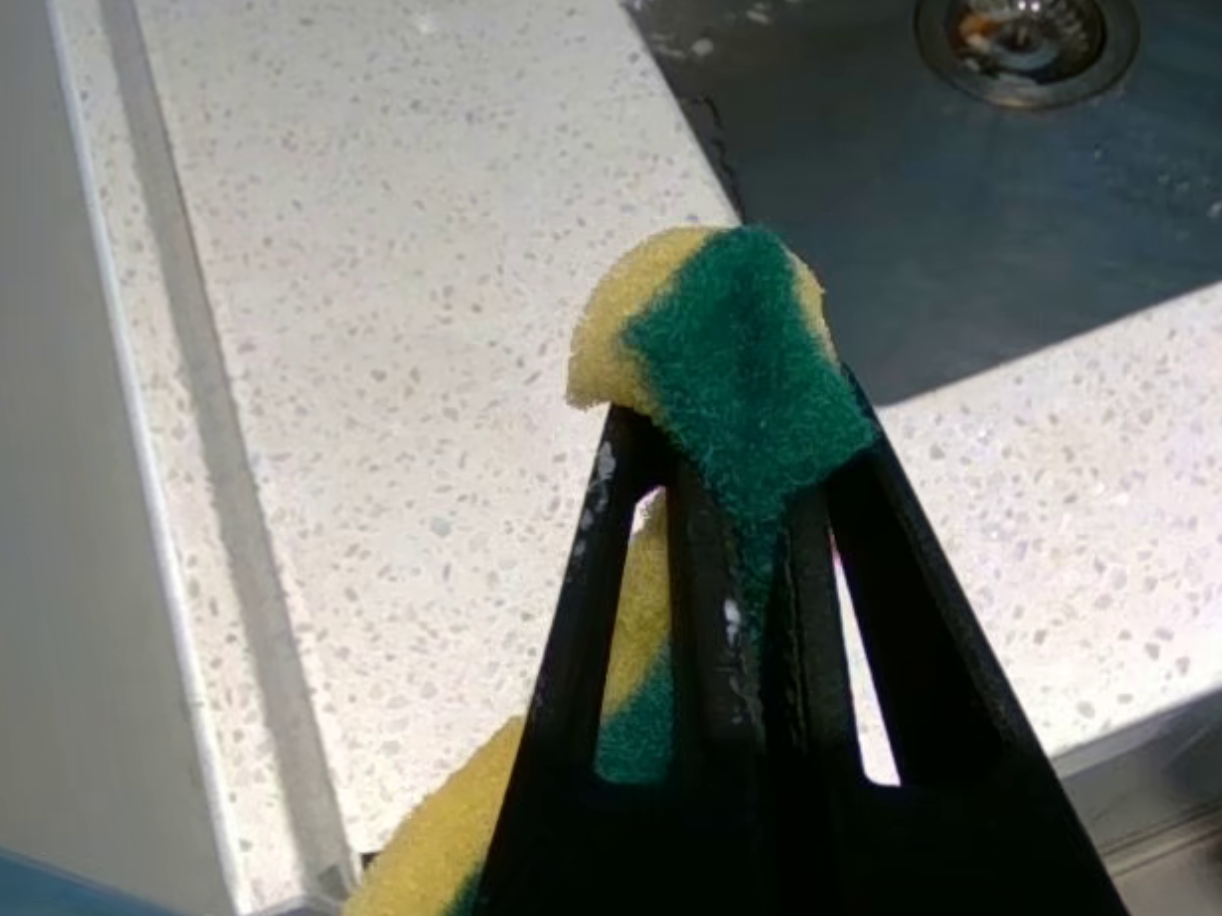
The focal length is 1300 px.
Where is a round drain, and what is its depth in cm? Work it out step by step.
Pixel: (1028, 22)
Opposite edges: (915, 25), (1137, 25)
Size in pixels = 1137 - 915 = 222 px
True size: about 11.4 cm
Distance = focal length * true size / size in pixels = 1300 * 11.4 / 222 = 66.8 cm
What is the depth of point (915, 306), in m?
0.59
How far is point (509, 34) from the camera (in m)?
0.43
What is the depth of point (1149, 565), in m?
0.30
